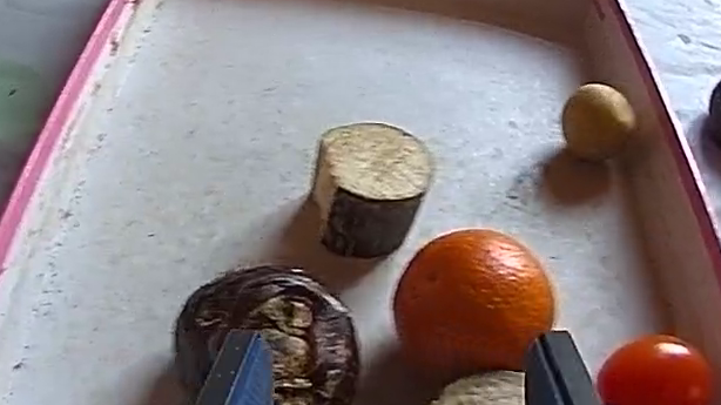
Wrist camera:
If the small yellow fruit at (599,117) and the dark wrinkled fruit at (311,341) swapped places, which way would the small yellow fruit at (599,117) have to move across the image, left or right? left
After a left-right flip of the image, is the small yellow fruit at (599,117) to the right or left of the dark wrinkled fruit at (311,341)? left
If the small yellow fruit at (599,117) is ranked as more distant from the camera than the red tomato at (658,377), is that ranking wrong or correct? correct
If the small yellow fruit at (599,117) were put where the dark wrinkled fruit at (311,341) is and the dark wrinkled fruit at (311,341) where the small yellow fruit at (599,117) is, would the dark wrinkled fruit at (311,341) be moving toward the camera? no
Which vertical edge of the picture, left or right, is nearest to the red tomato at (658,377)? right
